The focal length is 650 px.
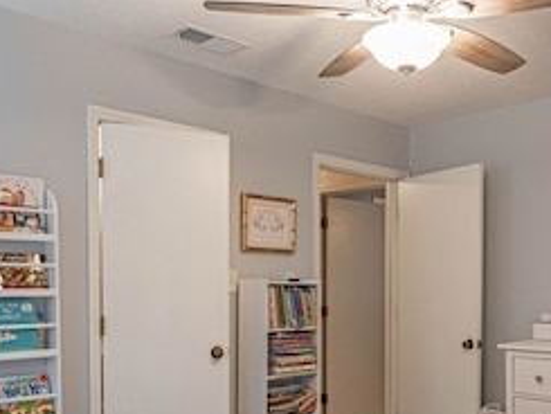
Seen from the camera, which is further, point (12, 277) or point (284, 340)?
point (284, 340)

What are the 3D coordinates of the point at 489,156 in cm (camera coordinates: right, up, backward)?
(138, 32, -410)

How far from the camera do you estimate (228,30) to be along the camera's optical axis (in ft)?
10.1

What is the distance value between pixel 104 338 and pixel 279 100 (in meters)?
1.66

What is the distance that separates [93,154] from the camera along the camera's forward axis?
3.17 meters

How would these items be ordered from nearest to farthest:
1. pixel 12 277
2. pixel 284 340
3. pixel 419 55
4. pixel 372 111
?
pixel 419 55 < pixel 12 277 < pixel 284 340 < pixel 372 111

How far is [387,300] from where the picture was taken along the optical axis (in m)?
4.43

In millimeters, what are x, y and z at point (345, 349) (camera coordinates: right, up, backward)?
(619, -1251, -5502)

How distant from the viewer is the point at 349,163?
4178mm

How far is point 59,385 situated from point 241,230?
1.24 meters

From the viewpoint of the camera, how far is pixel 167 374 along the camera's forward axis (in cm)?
310

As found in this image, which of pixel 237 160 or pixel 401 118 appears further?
pixel 401 118

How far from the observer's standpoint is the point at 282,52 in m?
3.30

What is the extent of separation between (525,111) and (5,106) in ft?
9.20

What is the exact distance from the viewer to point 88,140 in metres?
3.17

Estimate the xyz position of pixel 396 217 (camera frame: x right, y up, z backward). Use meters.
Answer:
(0.85, -0.08, -4.41)

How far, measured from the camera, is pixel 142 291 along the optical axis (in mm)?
3126

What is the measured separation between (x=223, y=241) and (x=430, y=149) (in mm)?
1845

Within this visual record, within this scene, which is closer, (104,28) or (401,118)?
(104,28)

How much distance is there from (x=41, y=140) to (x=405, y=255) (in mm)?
2324

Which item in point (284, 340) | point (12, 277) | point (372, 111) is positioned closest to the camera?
point (12, 277)

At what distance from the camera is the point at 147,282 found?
314cm

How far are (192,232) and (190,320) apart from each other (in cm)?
42
